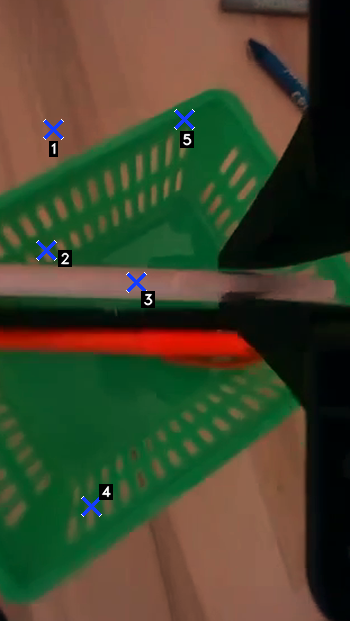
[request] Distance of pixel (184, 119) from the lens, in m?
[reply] 0.135 m.
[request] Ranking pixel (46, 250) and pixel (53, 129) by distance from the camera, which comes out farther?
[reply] Pixel (53, 129).
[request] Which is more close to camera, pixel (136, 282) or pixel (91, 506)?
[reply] Pixel (136, 282).
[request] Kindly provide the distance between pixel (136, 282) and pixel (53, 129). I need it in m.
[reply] 0.136 m.
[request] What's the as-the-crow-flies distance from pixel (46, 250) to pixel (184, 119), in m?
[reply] 0.076 m.
